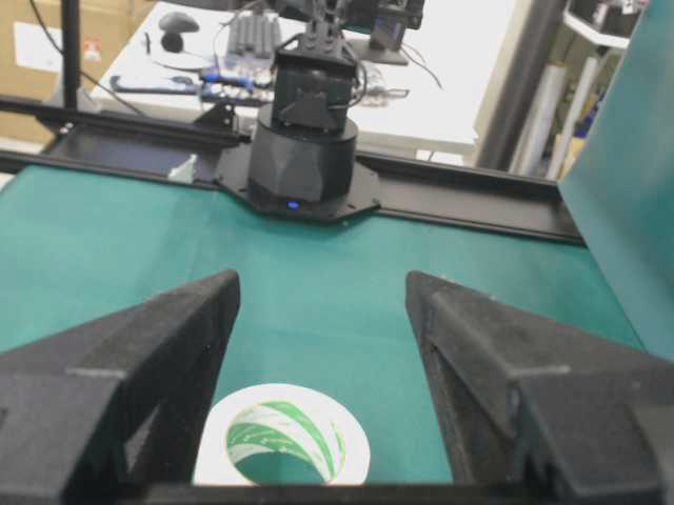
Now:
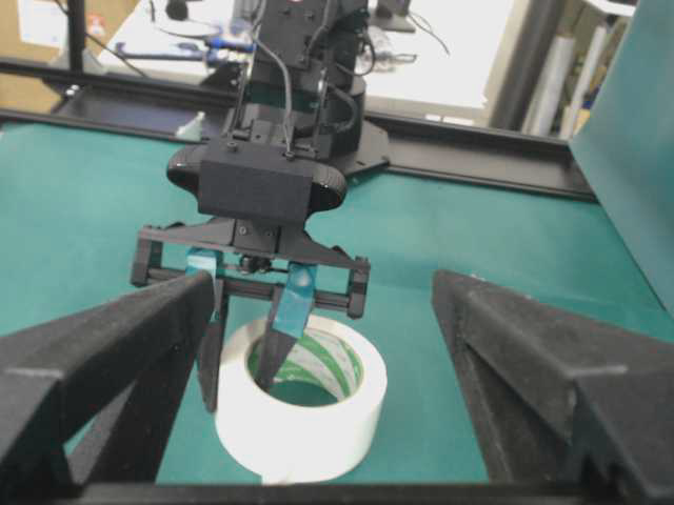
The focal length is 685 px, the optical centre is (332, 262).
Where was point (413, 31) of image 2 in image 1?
[405, 63]
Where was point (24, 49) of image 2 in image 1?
[18, 75]
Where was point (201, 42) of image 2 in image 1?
[196, 76]
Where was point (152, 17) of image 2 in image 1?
[147, 49]
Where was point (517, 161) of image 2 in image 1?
[506, 202]
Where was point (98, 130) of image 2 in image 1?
[91, 173]
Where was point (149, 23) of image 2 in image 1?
[143, 56]
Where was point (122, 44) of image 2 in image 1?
[117, 78]
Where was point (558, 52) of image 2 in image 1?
[550, 80]
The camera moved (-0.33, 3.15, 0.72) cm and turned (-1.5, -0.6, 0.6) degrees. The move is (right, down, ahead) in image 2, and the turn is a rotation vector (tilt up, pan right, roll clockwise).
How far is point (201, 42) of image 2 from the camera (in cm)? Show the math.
In image 1: (196, 76)
Lens distortion: small
Corrected for the turn = (196, 76) rotated by (1.5, 0.6, -0.6) degrees = (200, 58)
Shift in y = 58 − 42 = 16 px
Pixels from centre = 58 − 262 = -204 px
Depth = (focal length × move down − pixels from centre × move ahead) ÷ shift = (685 × 3.15 − (-204) × 0.72) ÷ 16 = (2157.75 − (-146.88)) ÷ 16 = 2304.63 ÷ 16 = 144.0 cm
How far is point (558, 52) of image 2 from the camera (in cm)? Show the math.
In image 1: (550, 80)
Lens distortion: small
Corrected for the turn = (550, 80) rotated by (1.5, 0.6, -0.6) degrees = (558, 58)
Shift in y = 58 − 52 = 6 px, too small to triangulate
Estimated depth ≈ 321.2 cm
